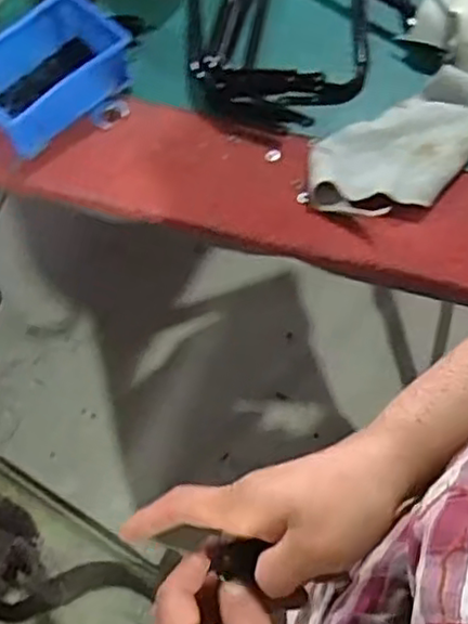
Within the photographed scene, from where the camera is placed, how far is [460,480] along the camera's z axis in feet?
0.976

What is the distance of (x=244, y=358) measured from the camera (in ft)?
5.268

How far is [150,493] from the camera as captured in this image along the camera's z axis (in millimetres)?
1469

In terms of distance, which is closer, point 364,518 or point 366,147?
point 364,518

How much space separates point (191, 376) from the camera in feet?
5.215

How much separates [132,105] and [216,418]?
93.7 centimetres

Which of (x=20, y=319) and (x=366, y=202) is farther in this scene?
(x=20, y=319)

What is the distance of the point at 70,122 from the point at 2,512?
844 mm

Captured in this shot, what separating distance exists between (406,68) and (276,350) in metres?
0.911

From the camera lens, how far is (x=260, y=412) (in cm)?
155.3

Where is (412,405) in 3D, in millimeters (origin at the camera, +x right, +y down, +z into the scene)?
(94, 50, 376)

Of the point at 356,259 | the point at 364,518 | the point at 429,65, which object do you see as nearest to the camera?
the point at 364,518

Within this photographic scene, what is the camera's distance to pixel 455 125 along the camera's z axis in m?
0.721

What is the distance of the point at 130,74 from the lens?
73.5cm

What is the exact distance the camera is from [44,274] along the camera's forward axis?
1707 millimetres

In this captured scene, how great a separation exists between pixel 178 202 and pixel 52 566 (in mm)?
850

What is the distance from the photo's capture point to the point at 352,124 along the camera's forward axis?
71.6 cm

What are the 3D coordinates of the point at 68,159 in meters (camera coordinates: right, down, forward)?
(-0.155, -0.142, 0.682)

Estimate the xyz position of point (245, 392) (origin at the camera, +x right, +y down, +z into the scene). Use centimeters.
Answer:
(2.5, 18.1, 157.0)

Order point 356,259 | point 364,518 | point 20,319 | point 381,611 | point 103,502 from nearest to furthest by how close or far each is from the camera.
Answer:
point 364,518
point 381,611
point 356,259
point 103,502
point 20,319

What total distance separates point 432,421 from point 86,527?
1.158 m

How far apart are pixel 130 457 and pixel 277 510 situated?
47.15 inches
